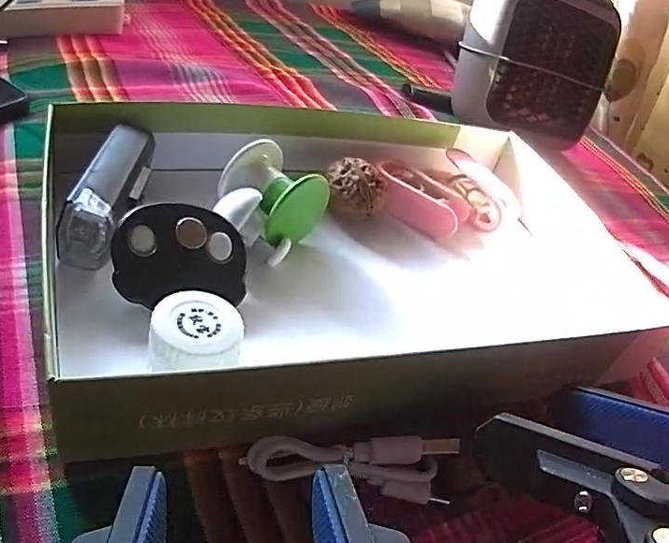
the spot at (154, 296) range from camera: 18 cm
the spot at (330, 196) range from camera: 25 cm
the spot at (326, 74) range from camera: 41 cm
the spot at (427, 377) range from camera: 16 cm
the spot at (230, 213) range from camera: 20 cm
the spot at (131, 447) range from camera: 14 cm
